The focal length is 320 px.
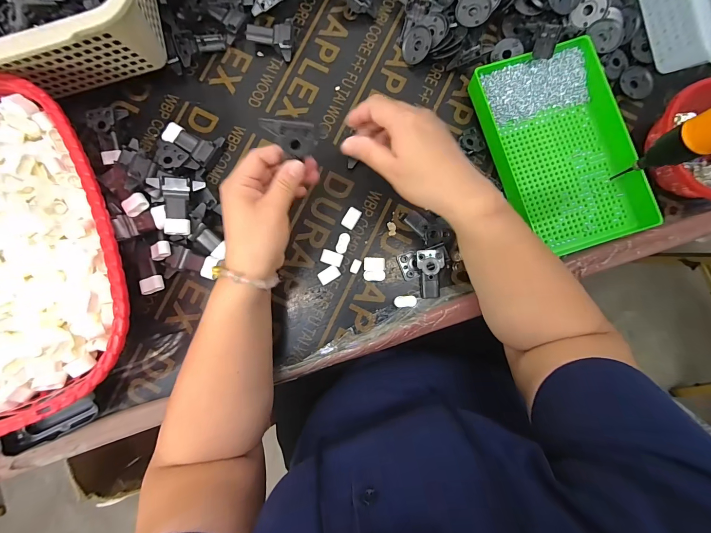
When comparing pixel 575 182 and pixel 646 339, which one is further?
pixel 646 339

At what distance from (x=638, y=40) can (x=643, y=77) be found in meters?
0.051

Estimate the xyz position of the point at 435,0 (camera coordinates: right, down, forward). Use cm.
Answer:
(10.7, -35.7, 42.3)

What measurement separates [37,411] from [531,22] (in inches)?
27.37

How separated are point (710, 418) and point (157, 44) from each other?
5.243 ft

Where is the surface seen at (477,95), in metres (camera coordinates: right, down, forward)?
(0.151, -0.212, 0.392)

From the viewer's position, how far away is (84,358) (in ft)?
1.082

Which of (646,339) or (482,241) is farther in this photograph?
(646,339)

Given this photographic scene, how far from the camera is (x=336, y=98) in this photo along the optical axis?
0.420m

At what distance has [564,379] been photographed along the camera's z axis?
0.925 feet

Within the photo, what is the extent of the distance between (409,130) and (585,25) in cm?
34.3

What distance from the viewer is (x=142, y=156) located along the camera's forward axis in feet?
1.174

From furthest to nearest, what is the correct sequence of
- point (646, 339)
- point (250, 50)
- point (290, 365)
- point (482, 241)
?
point (646, 339) > point (250, 50) > point (290, 365) > point (482, 241)

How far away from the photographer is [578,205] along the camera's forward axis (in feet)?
1.292

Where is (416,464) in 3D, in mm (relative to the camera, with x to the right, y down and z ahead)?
(47, 151, 242)

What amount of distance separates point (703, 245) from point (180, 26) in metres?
1.470

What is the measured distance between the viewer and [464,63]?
1.338 ft

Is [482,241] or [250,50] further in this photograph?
[250,50]

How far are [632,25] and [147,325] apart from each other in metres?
0.732

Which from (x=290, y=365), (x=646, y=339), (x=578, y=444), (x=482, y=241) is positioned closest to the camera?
(x=578, y=444)

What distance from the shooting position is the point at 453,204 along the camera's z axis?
0.947 feet

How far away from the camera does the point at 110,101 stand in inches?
16.39

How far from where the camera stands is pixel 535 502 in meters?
0.193
